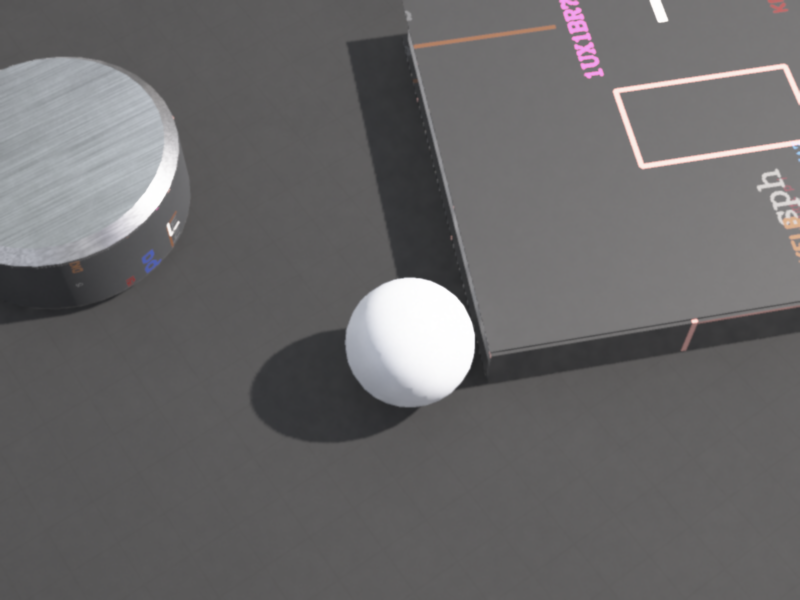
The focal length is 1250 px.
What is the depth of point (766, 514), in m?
0.380
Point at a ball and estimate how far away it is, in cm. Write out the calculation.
Position in the image: (409, 342)
Opposite edges: (346, 342), (473, 342)
Apparent size = 473 - 346 = 127 px
True size ~ 3.8 cm
Depth = focal length * true size / apparent size = 1250 * 3.8 / 127 = 37.4 cm
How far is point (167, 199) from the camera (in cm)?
40.4
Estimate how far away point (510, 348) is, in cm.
38.6
